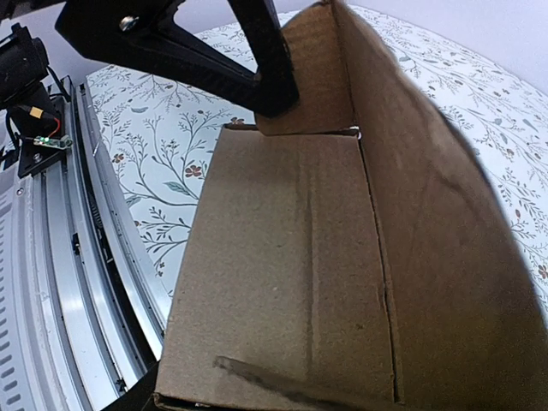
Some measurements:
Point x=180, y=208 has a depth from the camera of 22.4 cm.
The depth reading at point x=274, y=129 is 11.3 cm.
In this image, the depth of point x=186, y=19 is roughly 51.2 cm.
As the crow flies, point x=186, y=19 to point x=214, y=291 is 62.7 cm.
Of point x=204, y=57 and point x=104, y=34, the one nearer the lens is point x=104, y=34.
